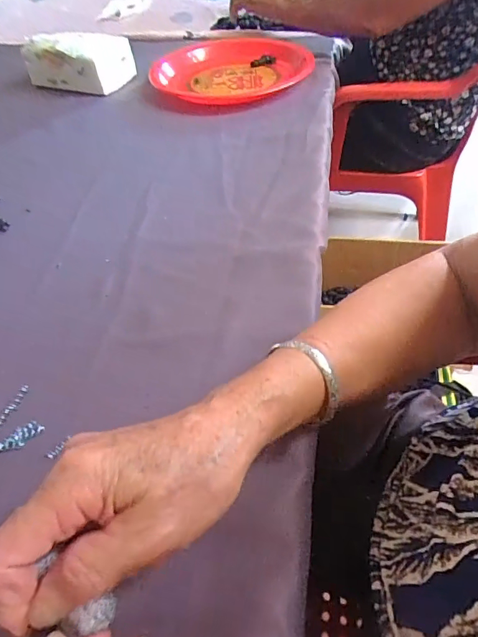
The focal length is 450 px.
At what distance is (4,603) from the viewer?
0.580 feet

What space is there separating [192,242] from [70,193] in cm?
21.4

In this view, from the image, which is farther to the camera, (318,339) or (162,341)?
(162,341)

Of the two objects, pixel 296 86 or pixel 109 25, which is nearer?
pixel 296 86

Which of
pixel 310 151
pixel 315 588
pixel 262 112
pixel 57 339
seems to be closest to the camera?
pixel 57 339

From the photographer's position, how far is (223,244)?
451 mm

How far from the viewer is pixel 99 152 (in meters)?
0.593

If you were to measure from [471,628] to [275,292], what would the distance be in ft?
0.855

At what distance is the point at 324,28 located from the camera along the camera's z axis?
0.824m

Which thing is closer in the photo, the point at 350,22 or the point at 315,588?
the point at 315,588

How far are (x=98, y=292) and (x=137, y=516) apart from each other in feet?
0.885

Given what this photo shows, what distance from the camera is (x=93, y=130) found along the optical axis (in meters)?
0.613

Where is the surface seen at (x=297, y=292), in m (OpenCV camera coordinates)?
(0.051, -0.023, 0.393)

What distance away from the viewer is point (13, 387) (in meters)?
0.346

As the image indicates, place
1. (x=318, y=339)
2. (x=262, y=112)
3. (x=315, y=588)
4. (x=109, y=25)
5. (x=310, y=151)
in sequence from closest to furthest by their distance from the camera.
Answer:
(x=318, y=339) < (x=315, y=588) < (x=310, y=151) < (x=262, y=112) < (x=109, y=25)

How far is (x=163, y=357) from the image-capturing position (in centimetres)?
35.5

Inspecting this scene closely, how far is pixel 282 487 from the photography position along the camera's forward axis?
0.905 feet

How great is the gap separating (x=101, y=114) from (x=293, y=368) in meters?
0.552

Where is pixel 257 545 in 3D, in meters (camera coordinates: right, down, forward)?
(0.011, 0.131, 0.259)

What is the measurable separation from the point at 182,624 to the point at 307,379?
0.465 ft

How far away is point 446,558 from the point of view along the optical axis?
0.772 ft

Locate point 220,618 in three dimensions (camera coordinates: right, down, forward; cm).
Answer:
(-1.0, 15.7, 23.4)

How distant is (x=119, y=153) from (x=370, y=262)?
58.5 cm
